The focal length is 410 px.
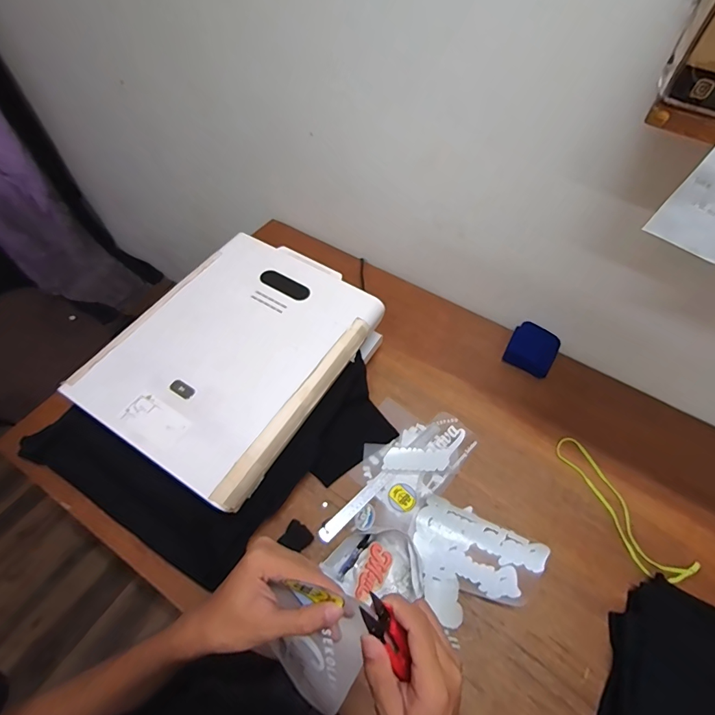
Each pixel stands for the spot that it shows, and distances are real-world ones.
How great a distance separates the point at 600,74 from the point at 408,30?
0.392 m

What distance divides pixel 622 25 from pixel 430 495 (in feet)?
3.023

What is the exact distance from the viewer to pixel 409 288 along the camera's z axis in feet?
3.771

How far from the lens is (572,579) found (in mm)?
749

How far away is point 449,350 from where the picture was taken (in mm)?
1024

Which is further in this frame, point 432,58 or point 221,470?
point 432,58

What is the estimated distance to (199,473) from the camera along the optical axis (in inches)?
25.66

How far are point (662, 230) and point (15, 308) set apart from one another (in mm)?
1564

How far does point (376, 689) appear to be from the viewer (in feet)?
0.959

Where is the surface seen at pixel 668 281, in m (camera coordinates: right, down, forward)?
(0.663, -0.161, 0.867)

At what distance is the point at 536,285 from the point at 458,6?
61.4cm

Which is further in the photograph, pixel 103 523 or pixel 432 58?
pixel 432 58

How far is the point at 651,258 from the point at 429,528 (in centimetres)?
73.9

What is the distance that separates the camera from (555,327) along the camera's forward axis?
41.18 inches

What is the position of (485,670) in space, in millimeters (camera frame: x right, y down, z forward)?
(209, 511, 664)

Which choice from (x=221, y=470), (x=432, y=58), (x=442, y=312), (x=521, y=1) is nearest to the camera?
(x=221, y=470)

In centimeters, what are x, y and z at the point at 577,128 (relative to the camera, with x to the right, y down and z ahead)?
(44.9, -46.9, 83.2)

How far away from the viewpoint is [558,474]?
0.849 metres

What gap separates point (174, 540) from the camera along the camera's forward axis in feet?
2.385

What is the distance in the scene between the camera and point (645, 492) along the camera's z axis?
827 mm

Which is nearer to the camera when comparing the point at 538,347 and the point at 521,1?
the point at 521,1

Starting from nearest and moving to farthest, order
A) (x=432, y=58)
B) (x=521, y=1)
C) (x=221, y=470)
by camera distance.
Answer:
1. (x=221, y=470)
2. (x=521, y=1)
3. (x=432, y=58)

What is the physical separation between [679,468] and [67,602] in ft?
5.844
